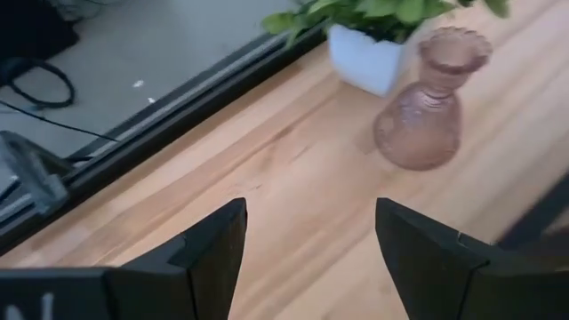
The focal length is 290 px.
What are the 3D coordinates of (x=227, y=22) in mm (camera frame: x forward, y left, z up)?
(1728, 360, 846)

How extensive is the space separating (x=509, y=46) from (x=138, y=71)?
1737mm

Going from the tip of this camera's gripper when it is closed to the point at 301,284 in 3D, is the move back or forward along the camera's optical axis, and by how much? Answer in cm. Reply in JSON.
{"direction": "forward", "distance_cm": 9.2}

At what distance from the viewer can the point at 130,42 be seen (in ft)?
5.701

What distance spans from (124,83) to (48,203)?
1587 millimetres

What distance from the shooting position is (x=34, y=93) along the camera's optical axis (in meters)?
1.548

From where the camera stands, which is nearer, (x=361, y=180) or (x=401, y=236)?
(x=401, y=236)

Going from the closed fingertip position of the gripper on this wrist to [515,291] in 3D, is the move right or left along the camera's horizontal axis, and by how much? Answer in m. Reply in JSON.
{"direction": "right", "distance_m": 0.030}

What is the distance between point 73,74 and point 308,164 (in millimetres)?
1951

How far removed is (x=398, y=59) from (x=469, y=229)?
137 millimetres

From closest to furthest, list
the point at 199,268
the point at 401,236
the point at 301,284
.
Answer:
the point at 199,268, the point at 401,236, the point at 301,284

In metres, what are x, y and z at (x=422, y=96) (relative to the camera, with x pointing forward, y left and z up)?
(0.210, -0.100, 0.049)

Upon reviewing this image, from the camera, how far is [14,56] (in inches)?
62.04

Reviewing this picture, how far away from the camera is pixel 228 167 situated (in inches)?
9.94

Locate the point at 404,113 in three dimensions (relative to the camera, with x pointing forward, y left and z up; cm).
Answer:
(25.1, -10.2, 4.3)

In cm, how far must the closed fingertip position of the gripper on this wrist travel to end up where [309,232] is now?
11.4

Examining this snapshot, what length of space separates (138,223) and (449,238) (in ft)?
0.750

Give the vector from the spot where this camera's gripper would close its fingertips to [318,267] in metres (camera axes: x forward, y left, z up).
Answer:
(0.096, -0.013, -0.056)

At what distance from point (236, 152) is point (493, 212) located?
208mm

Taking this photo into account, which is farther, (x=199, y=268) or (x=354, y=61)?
(x=354, y=61)

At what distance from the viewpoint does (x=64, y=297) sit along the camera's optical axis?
35 mm

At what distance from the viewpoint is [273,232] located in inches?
8.72

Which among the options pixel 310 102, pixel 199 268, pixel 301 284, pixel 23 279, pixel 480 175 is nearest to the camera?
pixel 23 279

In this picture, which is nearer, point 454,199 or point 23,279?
point 23,279

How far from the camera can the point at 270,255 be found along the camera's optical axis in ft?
0.701

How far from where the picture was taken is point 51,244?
0.756ft

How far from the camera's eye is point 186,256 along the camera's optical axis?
0.062m
